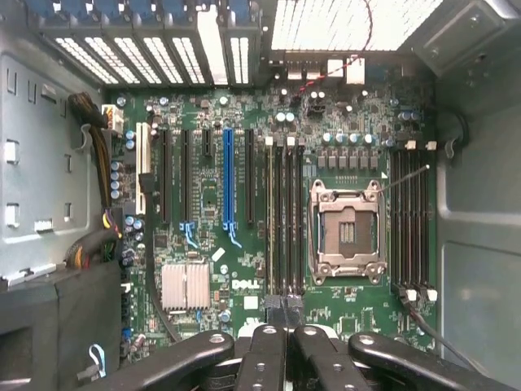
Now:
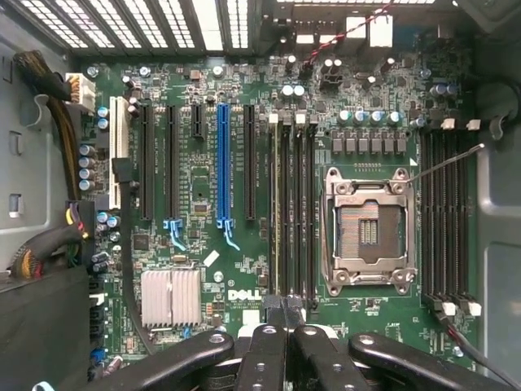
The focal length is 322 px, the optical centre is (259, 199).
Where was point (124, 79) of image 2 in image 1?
[148, 108]
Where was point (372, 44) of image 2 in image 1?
[348, 82]
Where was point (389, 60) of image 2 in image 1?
[363, 92]
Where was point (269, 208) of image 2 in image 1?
[265, 213]
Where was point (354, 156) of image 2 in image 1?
[335, 171]
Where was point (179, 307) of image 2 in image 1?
[192, 294]
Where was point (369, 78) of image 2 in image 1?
[347, 107]
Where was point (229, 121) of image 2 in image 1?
[233, 142]
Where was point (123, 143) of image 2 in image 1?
[147, 160]
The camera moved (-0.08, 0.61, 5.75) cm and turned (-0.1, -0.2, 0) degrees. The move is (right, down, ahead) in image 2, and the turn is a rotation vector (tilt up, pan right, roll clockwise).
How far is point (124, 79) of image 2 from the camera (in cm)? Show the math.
In image 1: (148, 108)
Lens distortion: small
Without the rotation = (148, 108) rotated by (0.1, 0.2, 0) degrees = (149, 108)
Shift in y = 108 - 79 = 29 px
Pixels from centre = 108 - 199 = -91 px
Depth = (focal length · move down - pixels from centre · move ahead) / shift = (322 · 0.61 - (-91) · 5.75) / 29 = (196.42 - (-523.25)) / 29 = 719.67 / 29 = 24.8 cm
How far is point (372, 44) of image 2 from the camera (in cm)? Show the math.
In image 1: (348, 82)
Lens distortion: small
Without the rotation = (348, 82) rotated by (0.1, 0.2, 0) degrees = (349, 81)
Shift in y = 81 - 44 = 37 px
Pixels from centre = 81 - 199 = -118 px
Depth = (focal length · move down - pixels from centre · move ahead) / shift = (322 · 0.61 - (-118) · 5.75) / 37 = (196.42 - (-678.5)) / 37 = 874.92 / 37 = 23.6 cm
